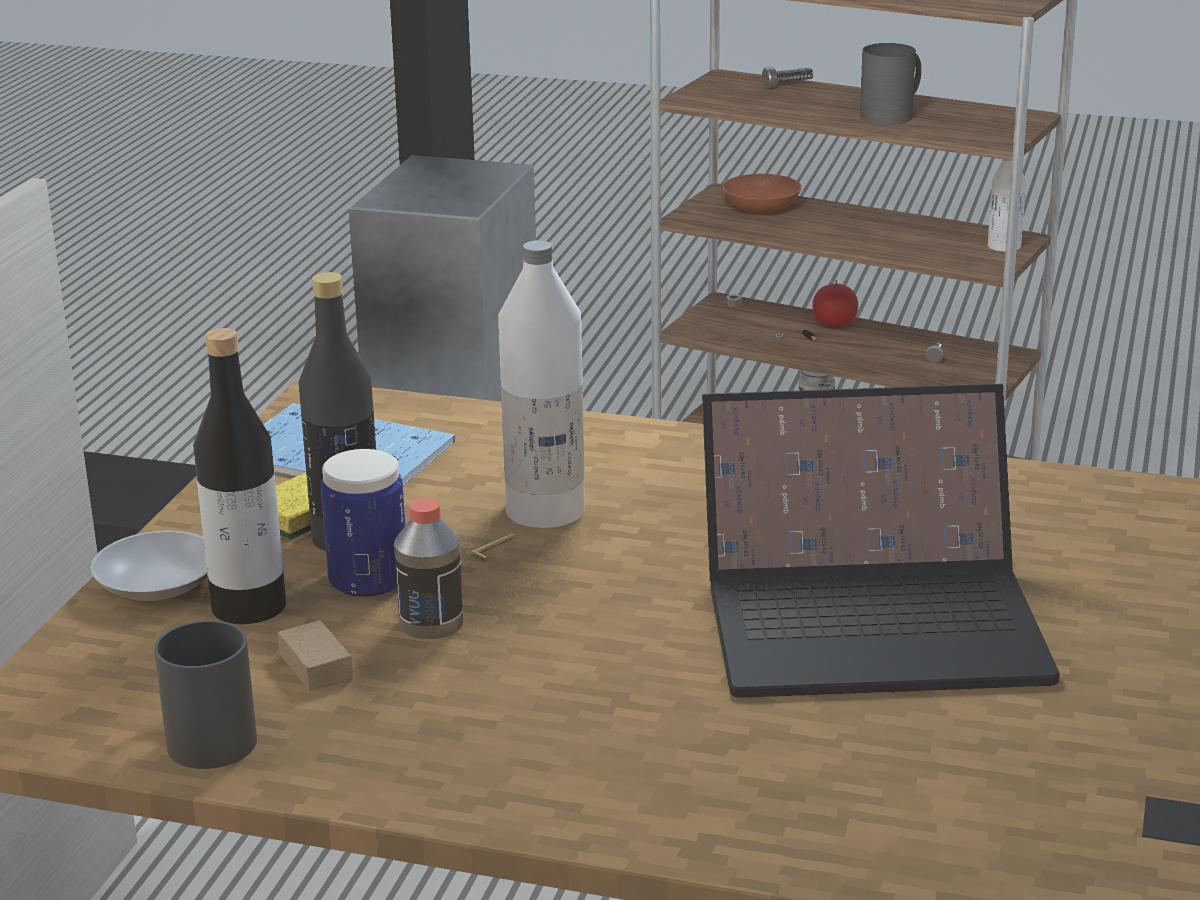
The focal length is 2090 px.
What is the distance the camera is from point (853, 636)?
6.716 feet

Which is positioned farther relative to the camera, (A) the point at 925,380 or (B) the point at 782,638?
(A) the point at 925,380

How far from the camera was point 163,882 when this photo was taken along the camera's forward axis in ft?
9.875

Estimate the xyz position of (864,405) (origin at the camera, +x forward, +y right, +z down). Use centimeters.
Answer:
(217.2, 27.4, -4.6)

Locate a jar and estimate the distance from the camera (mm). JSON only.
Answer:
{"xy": [362, 520], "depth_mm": 2111}

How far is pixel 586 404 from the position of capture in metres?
4.461

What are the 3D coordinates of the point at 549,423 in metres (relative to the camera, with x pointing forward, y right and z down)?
(2.230, -0.054, -0.028)

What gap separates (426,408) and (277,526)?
50.0cm

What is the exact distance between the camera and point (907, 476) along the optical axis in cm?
216.7

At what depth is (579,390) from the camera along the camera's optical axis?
7.358 ft

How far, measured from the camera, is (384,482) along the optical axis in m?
2.108

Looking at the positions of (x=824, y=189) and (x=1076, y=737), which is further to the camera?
(x=824, y=189)

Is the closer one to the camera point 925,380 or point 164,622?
point 164,622

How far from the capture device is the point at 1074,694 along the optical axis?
77.55 inches

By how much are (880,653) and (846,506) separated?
0.201 m

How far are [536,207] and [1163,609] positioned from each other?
365.5cm

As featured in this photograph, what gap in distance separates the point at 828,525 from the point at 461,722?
0.459 metres

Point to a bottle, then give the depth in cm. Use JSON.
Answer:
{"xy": [332, 395], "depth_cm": 215.8}

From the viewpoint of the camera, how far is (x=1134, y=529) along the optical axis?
7.417 ft
